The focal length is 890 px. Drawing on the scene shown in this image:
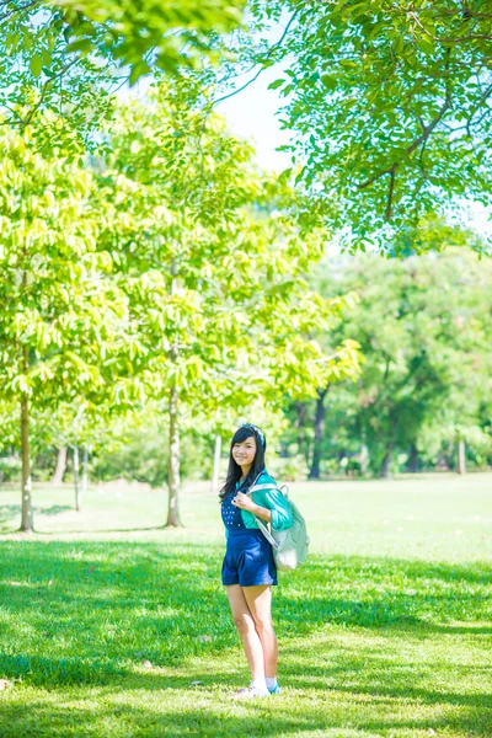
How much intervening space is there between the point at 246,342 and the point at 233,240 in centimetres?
193

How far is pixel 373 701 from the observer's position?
5191 millimetres

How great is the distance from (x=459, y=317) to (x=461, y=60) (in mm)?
36158

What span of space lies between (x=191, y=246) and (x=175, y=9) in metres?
13.8

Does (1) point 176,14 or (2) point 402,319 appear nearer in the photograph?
(1) point 176,14

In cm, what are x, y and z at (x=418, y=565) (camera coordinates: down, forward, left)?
(255, 1156, -225)

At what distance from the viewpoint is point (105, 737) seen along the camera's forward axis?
4.44m

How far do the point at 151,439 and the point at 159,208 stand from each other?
17807mm

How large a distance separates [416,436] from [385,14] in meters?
40.0

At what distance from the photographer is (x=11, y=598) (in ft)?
27.9

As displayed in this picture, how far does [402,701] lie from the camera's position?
5.20 metres

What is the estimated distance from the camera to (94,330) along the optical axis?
1405 cm

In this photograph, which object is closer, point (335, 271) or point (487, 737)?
point (487, 737)

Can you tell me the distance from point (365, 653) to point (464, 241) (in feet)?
20.7

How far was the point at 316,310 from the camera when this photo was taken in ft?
56.4

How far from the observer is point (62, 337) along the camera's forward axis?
13875 mm

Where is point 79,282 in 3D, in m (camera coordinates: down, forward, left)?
(-1.39, 14.26, 2.67)

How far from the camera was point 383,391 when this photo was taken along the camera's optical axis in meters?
44.5

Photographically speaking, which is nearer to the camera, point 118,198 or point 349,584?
point 349,584

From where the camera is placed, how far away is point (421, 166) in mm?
8547

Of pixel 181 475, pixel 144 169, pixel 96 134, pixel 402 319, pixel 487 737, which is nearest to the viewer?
pixel 487 737

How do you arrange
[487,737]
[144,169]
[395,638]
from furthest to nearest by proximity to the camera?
[144,169] > [395,638] > [487,737]

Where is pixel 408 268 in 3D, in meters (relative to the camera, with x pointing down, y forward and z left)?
(-5.06, 44.91, -8.23)
